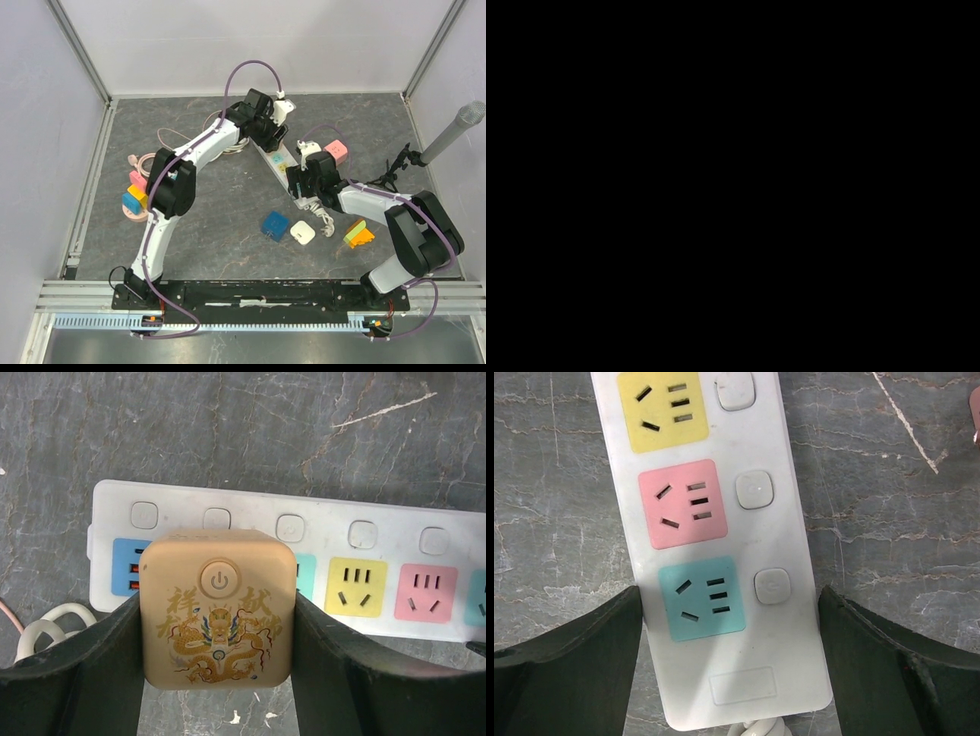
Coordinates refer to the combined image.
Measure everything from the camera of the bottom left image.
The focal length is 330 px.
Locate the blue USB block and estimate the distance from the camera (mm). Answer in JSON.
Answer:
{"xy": [126, 567], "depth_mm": 180}

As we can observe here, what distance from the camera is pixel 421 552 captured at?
0.639 ft

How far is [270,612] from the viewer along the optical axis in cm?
11.5

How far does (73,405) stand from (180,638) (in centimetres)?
17.8

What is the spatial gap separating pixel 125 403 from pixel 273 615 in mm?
171

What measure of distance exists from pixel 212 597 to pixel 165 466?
0.424ft

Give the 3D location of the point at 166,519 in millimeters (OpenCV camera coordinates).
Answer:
(-43, -19, 181)

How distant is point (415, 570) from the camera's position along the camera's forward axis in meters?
0.196

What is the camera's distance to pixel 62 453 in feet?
0.678

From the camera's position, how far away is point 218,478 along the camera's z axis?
0.700ft

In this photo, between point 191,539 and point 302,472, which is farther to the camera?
point 302,472

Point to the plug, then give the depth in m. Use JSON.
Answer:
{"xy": [217, 607], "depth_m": 0.112}

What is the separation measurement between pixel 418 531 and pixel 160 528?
14.6 cm

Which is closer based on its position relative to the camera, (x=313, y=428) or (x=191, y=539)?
(x=191, y=539)

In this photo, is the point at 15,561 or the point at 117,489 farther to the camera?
the point at 15,561

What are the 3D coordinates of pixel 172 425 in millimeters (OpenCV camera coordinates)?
(-46, -82, 208)

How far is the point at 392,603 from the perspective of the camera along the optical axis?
0.198m

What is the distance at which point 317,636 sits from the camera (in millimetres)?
94

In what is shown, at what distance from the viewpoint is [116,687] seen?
0.088 meters
